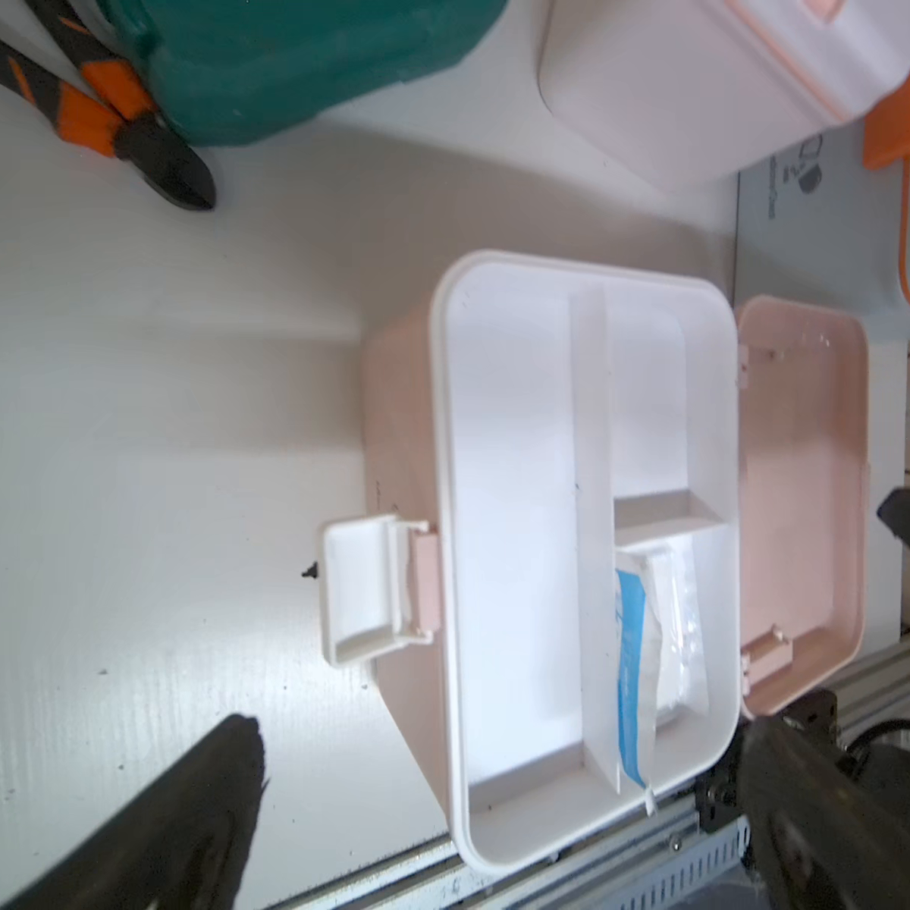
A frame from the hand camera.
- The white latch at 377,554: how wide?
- 39mm
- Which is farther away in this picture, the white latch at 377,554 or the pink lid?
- the pink lid
